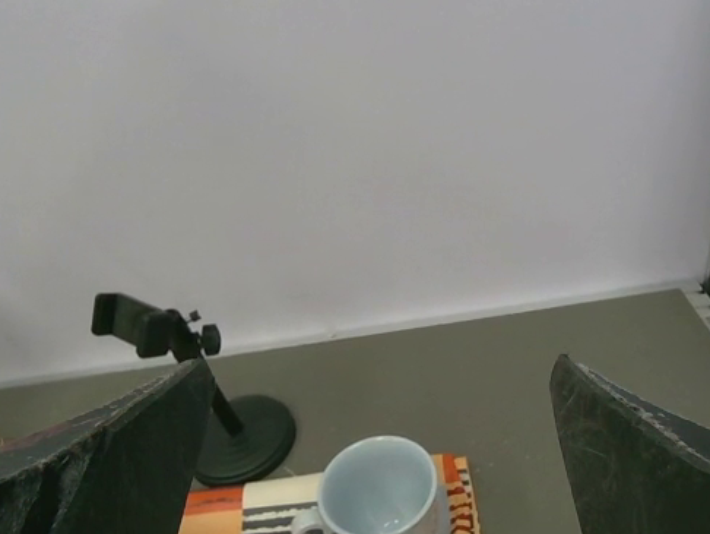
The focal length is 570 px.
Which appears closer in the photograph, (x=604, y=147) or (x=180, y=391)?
(x=180, y=391)

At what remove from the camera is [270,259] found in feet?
2.257

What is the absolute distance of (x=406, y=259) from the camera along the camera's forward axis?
67.7 cm

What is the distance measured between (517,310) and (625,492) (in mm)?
598

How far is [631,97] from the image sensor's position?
56.7 cm

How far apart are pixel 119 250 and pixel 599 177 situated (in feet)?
1.824

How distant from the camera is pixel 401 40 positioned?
556mm

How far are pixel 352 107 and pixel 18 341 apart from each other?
0.543m

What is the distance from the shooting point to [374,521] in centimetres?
43.1

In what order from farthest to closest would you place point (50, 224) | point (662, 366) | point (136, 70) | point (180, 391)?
1. point (50, 224)
2. point (136, 70)
3. point (662, 366)
4. point (180, 391)

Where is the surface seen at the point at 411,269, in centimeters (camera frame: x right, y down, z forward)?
(6.8, 0.4, 68.4)

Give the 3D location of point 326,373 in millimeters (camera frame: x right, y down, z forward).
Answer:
(-32, 122, 656)

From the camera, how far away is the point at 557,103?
0.575m

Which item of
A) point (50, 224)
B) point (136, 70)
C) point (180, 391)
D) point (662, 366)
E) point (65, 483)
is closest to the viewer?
point (65, 483)

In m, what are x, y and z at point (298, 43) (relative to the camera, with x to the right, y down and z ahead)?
(-0.053, -0.214, 0.563)

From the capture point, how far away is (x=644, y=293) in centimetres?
64.7

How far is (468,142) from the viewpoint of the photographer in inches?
23.70

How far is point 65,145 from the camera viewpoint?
0.631 meters

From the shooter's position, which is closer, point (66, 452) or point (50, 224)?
point (66, 452)

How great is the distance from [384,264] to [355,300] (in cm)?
6.3

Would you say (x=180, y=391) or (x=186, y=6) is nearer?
(x=180, y=391)

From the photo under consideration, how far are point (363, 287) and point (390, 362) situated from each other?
103mm

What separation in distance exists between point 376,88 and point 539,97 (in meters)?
0.165
